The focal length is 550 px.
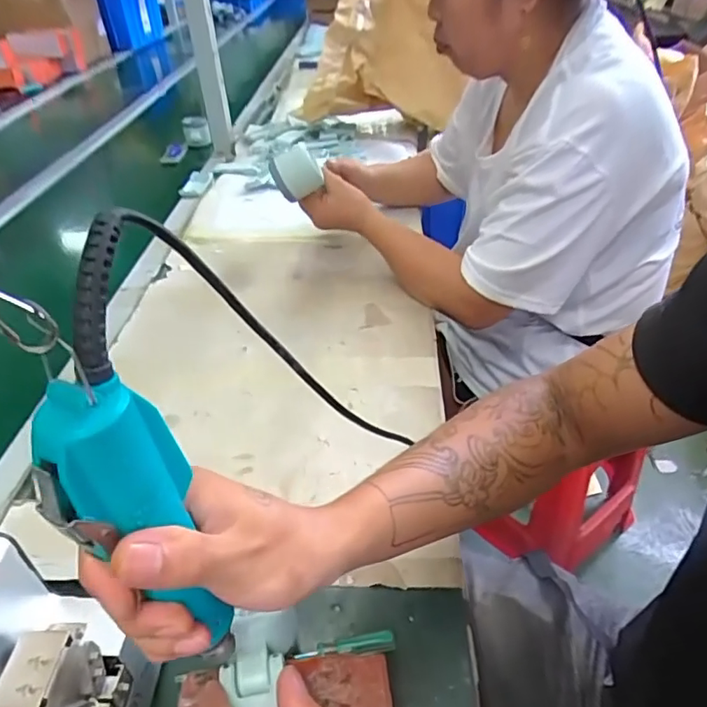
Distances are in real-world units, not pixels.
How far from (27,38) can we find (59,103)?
41.9cm

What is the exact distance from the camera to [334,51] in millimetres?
1199

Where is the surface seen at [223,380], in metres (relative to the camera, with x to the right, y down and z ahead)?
(-0.153, 0.034, 0.646)

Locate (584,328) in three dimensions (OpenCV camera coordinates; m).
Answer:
(0.340, -0.034, 0.802)

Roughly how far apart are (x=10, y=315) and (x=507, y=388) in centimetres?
35.1

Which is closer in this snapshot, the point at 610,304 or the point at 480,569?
the point at 480,569

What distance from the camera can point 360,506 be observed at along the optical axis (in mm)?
315

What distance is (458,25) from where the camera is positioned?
696mm

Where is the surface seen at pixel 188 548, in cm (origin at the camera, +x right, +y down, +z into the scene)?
(-6.7, 8.0, 21.7)

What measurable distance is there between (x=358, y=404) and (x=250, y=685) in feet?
1.057

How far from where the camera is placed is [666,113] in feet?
2.194

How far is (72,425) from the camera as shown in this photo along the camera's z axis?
0.186 m

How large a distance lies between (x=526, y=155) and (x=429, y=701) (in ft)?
1.897

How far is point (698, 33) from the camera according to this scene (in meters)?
2.222

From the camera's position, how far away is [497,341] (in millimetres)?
846

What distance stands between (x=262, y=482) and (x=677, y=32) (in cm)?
262.5

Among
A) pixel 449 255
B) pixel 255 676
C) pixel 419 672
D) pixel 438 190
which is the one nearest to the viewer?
pixel 255 676

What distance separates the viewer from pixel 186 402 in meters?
0.606

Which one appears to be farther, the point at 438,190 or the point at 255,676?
the point at 438,190

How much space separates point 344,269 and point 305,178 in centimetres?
17.0

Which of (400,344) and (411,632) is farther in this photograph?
(400,344)

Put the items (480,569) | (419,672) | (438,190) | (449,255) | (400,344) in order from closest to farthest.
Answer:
(419,672)
(480,569)
(400,344)
(449,255)
(438,190)

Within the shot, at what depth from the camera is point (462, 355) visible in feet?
3.066
